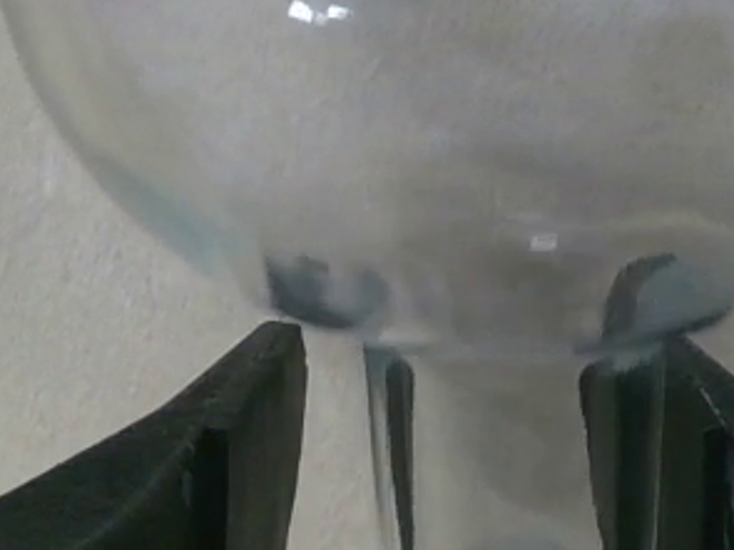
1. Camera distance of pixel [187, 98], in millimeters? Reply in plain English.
Relative to the camera, pixel [187, 98] sits at a depth of 155mm.
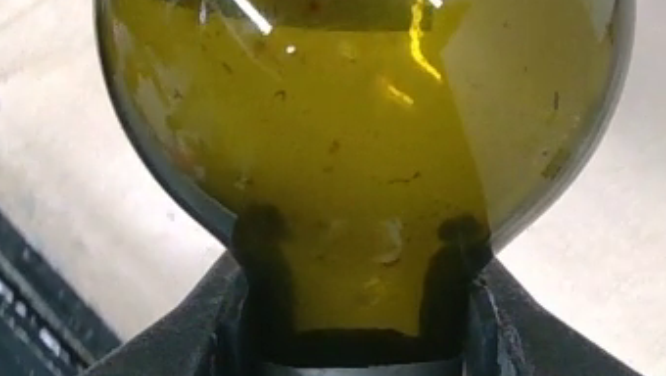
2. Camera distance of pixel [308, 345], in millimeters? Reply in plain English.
Relative to the camera, pixel [308, 345] sits at a depth of 117mm.
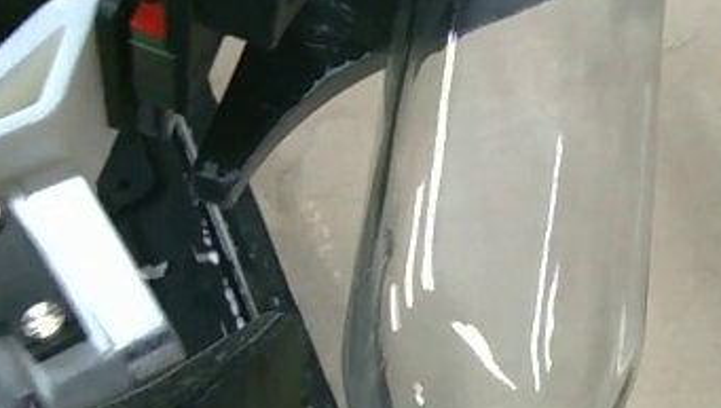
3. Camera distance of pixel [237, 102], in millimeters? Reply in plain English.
Relative to the camera, pixel [237, 102] sits at a depth of 222mm.
